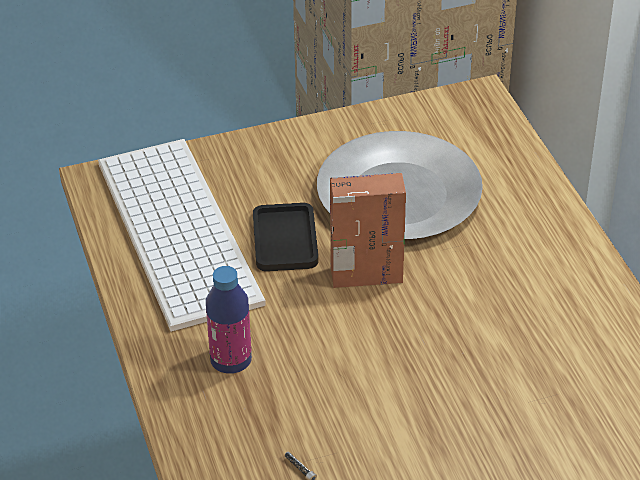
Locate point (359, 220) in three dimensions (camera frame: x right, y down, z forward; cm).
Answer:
(5.1, -2.5, 205.3)

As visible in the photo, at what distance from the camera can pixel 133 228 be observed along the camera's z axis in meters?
2.201

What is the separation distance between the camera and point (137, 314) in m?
2.100

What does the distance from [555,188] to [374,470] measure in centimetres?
57.4

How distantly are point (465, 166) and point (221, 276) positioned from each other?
19.64 inches

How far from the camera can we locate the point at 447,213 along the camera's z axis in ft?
7.297

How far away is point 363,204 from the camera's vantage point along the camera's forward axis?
2035 mm

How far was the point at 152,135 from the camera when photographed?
381.2 centimetres

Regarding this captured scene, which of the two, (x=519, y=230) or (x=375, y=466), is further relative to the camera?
(x=519, y=230)

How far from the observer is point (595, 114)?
10.412 feet

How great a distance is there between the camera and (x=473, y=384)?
200.4 centimetres

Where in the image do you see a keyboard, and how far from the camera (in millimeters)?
(175, 229), 2195 millimeters

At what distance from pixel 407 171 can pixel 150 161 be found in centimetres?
36.9

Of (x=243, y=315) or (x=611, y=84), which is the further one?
(x=611, y=84)

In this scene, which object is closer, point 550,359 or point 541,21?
point 550,359

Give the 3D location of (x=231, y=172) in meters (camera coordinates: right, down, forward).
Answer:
(-0.127, -0.097, 2.308)

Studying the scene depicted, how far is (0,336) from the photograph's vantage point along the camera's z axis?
3332 millimetres

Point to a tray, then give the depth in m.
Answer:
[285, 237], 2.201 m

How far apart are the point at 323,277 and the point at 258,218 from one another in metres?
0.146
